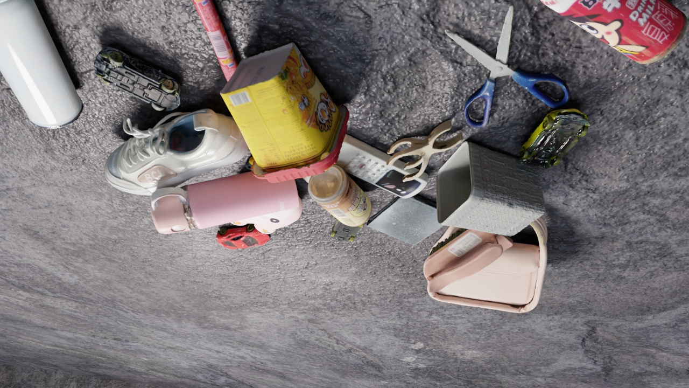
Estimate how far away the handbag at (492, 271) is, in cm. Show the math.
Edge pixels: (423, 265), (546, 265)
True size across the line of sight ≈ 20.3 cm
Size in the image = 546 − 423 = 123 px
Focal length ≈ 490 px
Depth = focal length × true size ÷ size in the image = 490 × 20.3 ÷ 123 = 80.9 cm
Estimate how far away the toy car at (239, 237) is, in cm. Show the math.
Edge pixels: (216, 238), (270, 235)
True size across the line of sight ≈ 10.0 cm
Size in the image = √((270 − 216)² + (238 − 235)²) = 54 px
Depth = focal length × true size ÷ size in the image = 490 × 10.0 ÷ 54 = 90.7 cm
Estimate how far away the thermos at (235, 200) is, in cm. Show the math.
Edge pixels: (151, 202), (301, 203)
True size across the line of sight ≈ 21.0 cm
Size in the image = √((301 − 151)² + (203 − 202)²) = 150 px
Depth = focal length × true size ÷ size in the image = 490 × 21.0 ÷ 150 = 68.6 cm
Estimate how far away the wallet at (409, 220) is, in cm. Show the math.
Edge pixels: (384, 233), (431, 201)
True size across the line of sight ≈ 9.4 cm
Size in the image = √((431 − 384)² + (233 − 201)²) = 57 px
Depth = focal length × true size ÷ size in the image = 490 × 9.4 ÷ 57 = 80.8 cm
